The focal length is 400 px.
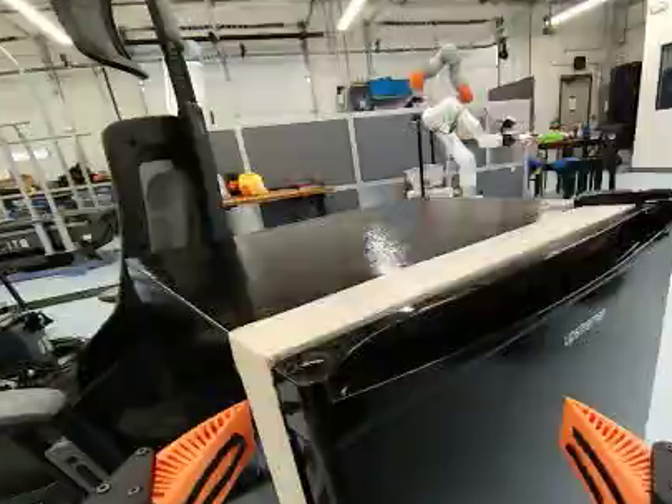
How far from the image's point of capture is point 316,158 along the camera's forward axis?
3196mm

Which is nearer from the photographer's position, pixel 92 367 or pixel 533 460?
pixel 533 460

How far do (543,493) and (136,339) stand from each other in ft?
1.80

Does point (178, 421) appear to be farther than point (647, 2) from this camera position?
No

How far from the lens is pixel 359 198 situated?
11.037 feet

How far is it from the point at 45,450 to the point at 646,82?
819.4 centimetres

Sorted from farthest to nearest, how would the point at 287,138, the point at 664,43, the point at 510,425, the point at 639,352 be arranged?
the point at 664,43 → the point at 287,138 → the point at 639,352 → the point at 510,425

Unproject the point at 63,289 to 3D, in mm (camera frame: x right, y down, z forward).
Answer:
(-2391, 373, 3980)

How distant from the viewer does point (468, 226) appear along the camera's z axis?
1.300 feet

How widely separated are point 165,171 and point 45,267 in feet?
16.67

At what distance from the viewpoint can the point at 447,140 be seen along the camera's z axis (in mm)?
2790

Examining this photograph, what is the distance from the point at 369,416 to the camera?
0.17m

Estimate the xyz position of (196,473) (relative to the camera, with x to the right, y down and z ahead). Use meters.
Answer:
(-0.048, 0.076, 0.134)

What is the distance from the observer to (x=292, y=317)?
0.22 metres

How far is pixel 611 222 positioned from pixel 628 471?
0.29 meters

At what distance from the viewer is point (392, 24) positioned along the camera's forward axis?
666.3 centimetres

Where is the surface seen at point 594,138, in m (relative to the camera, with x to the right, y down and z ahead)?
(3.613, -1.610, 5.336)

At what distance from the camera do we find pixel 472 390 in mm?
200

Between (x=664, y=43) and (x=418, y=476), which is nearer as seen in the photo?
(x=418, y=476)

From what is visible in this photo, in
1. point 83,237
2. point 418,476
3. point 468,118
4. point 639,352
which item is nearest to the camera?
point 418,476

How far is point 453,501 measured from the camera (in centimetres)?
20.3

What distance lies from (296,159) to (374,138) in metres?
0.65
